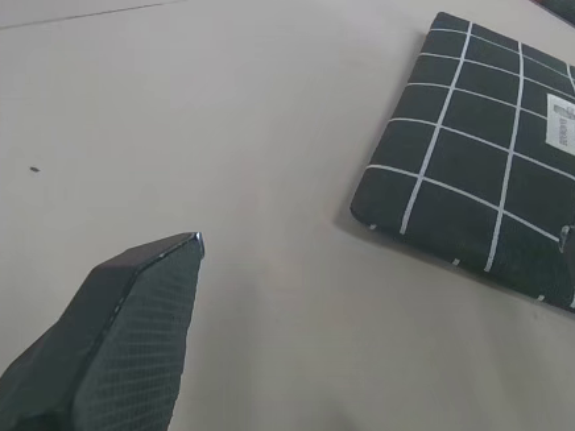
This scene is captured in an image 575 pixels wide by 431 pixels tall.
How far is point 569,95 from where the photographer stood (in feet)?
0.898

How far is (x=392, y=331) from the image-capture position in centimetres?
16.1

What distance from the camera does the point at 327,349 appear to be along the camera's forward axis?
0.150m

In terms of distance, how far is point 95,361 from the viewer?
0.206ft

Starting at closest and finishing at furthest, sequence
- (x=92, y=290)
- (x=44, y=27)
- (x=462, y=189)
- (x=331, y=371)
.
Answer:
(x=92, y=290)
(x=331, y=371)
(x=462, y=189)
(x=44, y=27)

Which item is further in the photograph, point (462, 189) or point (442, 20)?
point (442, 20)

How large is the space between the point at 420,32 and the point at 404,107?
5.88 inches

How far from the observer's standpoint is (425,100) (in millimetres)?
240

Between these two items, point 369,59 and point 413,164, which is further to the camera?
point 369,59

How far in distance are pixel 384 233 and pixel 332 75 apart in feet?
0.423

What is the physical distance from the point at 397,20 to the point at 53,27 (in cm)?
21.9

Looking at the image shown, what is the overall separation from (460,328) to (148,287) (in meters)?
0.121

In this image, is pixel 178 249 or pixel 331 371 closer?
pixel 178 249

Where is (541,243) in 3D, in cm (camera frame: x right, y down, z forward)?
(9.1, 1.0, 18.1)

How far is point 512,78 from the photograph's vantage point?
271 mm

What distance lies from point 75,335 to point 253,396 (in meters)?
0.078

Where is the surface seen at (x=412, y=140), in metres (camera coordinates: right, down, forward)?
(0.051, -0.031, 0.213)

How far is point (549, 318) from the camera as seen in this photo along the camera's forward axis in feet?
0.580

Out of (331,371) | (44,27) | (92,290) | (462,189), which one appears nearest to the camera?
(92,290)

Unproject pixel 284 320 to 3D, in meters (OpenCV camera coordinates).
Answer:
(-0.001, 0.031, 0.155)

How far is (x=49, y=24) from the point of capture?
0.841ft

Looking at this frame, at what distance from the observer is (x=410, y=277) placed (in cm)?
18.1

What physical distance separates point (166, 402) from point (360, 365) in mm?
79
